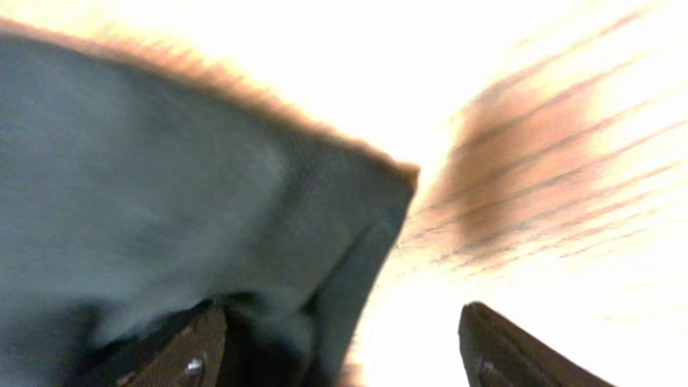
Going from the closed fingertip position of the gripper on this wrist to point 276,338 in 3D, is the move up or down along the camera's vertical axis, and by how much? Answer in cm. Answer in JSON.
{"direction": "down", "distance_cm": 2.2}

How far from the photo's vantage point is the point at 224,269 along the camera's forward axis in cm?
13.2

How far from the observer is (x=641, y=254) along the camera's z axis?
0.10 metres

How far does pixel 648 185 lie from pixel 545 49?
48 mm

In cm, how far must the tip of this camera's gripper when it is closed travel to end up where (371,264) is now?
3.0

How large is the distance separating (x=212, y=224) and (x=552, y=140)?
0.12m

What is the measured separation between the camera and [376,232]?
0.389 ft

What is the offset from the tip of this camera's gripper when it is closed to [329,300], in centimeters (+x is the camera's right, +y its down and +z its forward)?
(-0.4, 0.5, 3.3)

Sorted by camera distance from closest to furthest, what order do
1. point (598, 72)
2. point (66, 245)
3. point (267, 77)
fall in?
point (598, 72) < point (267, 77) < point (66, 245)

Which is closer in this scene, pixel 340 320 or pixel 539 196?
pixel 539 196

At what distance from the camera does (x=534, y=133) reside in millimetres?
102

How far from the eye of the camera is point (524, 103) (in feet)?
0.33

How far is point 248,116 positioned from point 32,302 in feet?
0.42

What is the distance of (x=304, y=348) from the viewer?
134 millimetres

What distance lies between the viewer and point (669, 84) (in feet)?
0.30

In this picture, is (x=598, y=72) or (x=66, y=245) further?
(x=66, y=245)

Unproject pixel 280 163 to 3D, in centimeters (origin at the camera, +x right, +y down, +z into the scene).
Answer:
(-2.1, -1.0, 11.9)

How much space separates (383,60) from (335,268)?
7.1 cm

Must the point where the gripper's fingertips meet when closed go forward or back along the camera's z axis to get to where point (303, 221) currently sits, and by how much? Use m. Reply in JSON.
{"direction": "forward", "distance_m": 0.027}

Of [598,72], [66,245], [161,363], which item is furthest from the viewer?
[66,245]

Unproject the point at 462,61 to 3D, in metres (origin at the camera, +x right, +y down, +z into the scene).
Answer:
(0.036, -0.038, 0.102)

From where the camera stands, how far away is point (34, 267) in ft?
0.47

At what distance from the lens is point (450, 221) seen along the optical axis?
113mm

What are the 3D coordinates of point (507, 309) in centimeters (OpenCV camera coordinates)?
(5.5, 3.9, 11.4)

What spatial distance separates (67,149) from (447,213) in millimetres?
143

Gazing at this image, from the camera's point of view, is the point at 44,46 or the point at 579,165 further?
the point at 44,46
